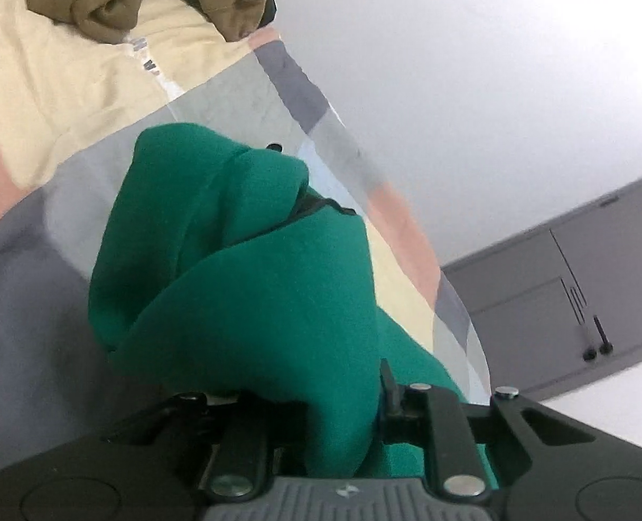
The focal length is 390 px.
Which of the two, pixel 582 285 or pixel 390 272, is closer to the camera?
pixel 390 272

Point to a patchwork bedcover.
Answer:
(6, 272)

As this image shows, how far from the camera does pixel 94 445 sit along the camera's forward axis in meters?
0.06

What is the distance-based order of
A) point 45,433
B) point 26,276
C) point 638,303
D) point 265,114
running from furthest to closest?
point 638,303, point 265,114, point 26,276, point 45,433

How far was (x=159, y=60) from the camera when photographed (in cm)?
39.1

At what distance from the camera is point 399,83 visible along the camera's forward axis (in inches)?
61.72

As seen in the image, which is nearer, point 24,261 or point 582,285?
point 24,261

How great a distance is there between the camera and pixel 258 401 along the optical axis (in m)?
0.09

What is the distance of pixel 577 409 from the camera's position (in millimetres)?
1117

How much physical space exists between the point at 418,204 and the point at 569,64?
104.2 centimetres

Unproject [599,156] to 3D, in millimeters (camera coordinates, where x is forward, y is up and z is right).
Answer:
(1568, 549, 1375)

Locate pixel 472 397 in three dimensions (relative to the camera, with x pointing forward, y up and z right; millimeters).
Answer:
(781, -298, 329)

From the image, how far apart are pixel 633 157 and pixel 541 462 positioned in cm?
221.1

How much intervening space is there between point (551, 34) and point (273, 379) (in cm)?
184.7

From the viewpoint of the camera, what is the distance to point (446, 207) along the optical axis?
6.288ft

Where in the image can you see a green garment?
(244,282)

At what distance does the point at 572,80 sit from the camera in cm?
138.2

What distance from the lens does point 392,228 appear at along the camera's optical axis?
764mm

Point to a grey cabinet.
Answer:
[639, 272]

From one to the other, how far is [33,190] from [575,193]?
2.16 meters
